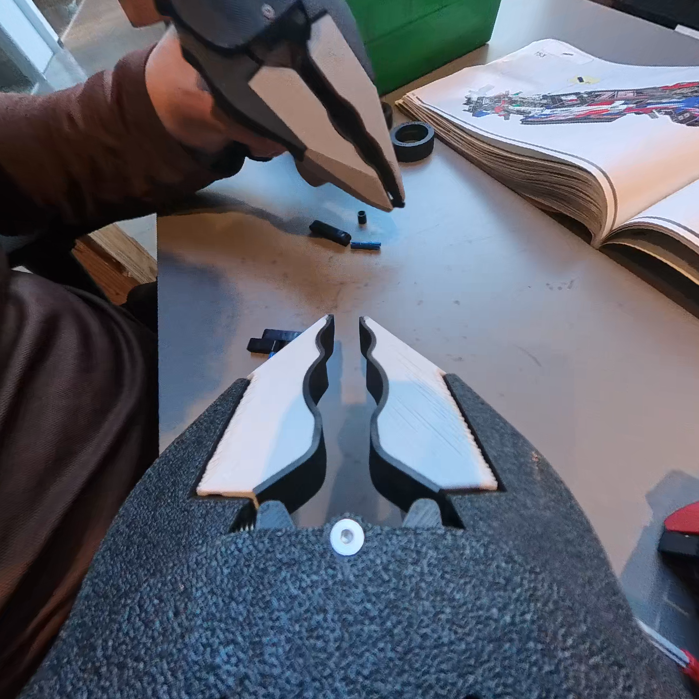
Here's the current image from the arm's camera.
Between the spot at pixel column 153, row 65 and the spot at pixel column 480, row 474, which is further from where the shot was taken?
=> spot at pixel column 153, row 65
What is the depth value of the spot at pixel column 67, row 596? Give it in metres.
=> 0.191
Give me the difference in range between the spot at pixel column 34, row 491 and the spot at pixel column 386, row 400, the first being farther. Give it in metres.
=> 0.091
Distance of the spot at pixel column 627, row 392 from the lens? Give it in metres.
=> 0.157
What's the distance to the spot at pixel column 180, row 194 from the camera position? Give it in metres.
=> 0.274
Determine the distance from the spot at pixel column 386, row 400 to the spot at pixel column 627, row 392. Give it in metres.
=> 0.154
